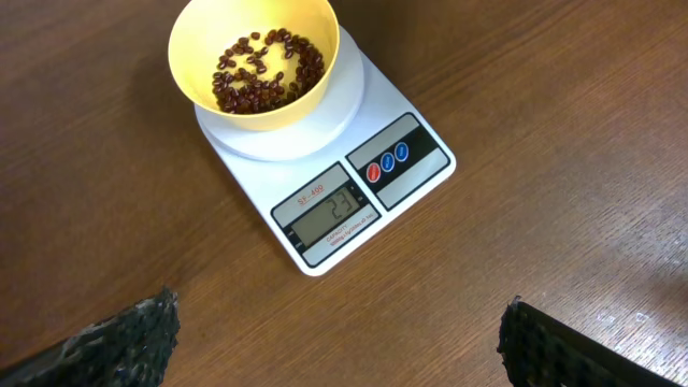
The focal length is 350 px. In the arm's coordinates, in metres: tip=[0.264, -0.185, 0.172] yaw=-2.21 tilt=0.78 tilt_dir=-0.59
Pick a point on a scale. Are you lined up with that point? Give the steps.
Scale: at (333, 172)
Going straight down, the gripper lands at: (355, 313)
Error right in the picture ≈ -0.017 m
Error up in the picture ≈ 0.105 m
Picture right, in the arm's axes = (cos(yaw), sin(yaw)) = (cos(-2.21), sin(-2.21)) = (-0.597, -0.803)
Picture up, in the arm's axes = (-sin(yaw), cos(yaw)) = (0.803, -0.597)
Move = error right × picture right + error up × picture up = -0.017 × (-0.597, -0.803) + 0.105 × (0.803, -0.597) = (0.094, -0.049) m
Goal = tip + move = (0.264, -0.185) + (0.094, -0.049) = (0.358, -0.234) m
Distance to move = √(0.094² + (-0.049)²) = 0.106 m
Lined up (within 0.02 m)? 0.106 ≥ 0.02, so no
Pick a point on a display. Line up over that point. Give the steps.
Display: at (338, 205)
Going straight down, the gripper lands at: (355, 313)
Error right in the picture ≈ -0.013 m
Error up in the picture ≈ 0.080 m
Picture right, in the arm's axes = (cos(yaw), sin(yaw)) = (cos(-2.21), sin(-2.21)) = (-0.597, -0.803)
Picture up, in the arm's axes = (-sin(yaw), cos(yaw)) = (0.803, -0.597)
Move = error right × picture right + error up × picture up = -0.013 × (-0.597, -0.803) + 0.080 × (0.803, -0.597) = (0.072, -0.037) m
Goal = tip + move = (0.264, -0.185) + (0.072, -0.037) = (0.336, -0.222) m
Distance to move = √(0.072² + (-0.037)²) = 0.081 m
Lined up before the move (within 0.02 m)? 0.081 ≥ 0.02, so no
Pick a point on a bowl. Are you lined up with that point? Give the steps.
Bowl: at (213, 22)
Going straight down, the gripper lands at: (355, 313)
Error right in the picture ≈ -0.107 m
Error up in the picture ≈ 0.212 m
Picture right, in the arm's axes = (cos(yaw), sin(yaw)) = (cos(-2.21), sin(-2.21)) = (-0.597, -0.803)
Picture up, in the arm's axes = (-sin(yaw), cos(yaw)) = (0.803, -0.597)
Move = error right × picture right + error up × picture up = -0.107 × (-0.597, -0.803) + 0.212 × (0.803, -0.597) = (0.234, -0.041) m
Goal = tip + move = (0.264, -0.185) + (0.234, -0.041) = (0.498, -0.226) m
Distance to move = √(0.234² + (-0.041)²) = 0.238 m
Lined up (within 0.02 m)? 0.238 ≥ 0.02, so no
